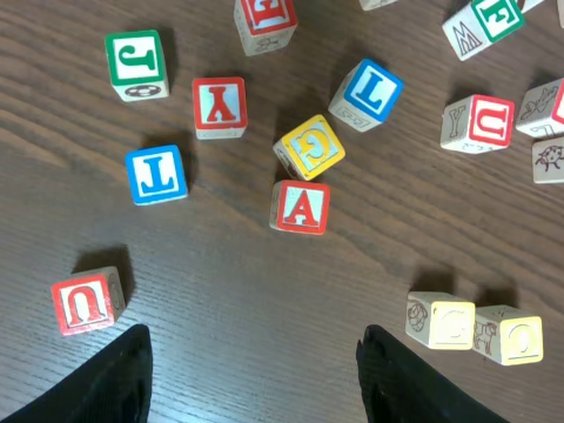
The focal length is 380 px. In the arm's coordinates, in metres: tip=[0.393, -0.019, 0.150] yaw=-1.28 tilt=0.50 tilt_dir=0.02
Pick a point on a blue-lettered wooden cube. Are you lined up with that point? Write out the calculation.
Blue-lettered wooden cube: at (152, 163)
Spot straight below the gripper: (216, 267)
Gap right in the image ≈ -0.039 m
Gap up in the image ≈ 0.063 m
Image right, in the arm's axes = (cos(yaw), sin(yaw)) = (cos(-1.28), sin(-1.28)) = (0.287, -0.958)
Image up, in the arm's axes = (-sin(yaw), cos(yaw)) = (0.958, 0.287)
Move = gap right × image right + gap up × image up = -0.039 × (0.287, -0.958) + 0.063 × (0.958, 0.287) = (0.049, 0.055) m
Target = tip + move = (0.393, -0.019) + (0.049, 0.055) = (0.442, 0.036) m
Length of the move = √(0.049² + 0.055²) = 0.074 m
Lined up (within 0.02 m)? 0.074 ≥ 0.02, so no
